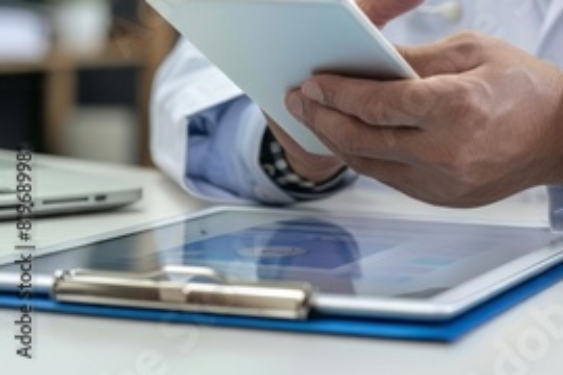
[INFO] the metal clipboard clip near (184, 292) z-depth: 1064 mm
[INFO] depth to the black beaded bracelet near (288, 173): 1395 mm
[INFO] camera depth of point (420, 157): 1177 mm
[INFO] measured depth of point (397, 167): 1205 mm
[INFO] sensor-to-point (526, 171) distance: 1210 mm
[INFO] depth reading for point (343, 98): 1163 mm
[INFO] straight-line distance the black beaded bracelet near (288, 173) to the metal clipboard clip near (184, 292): 333 mm
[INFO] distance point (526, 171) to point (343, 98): 123 mm
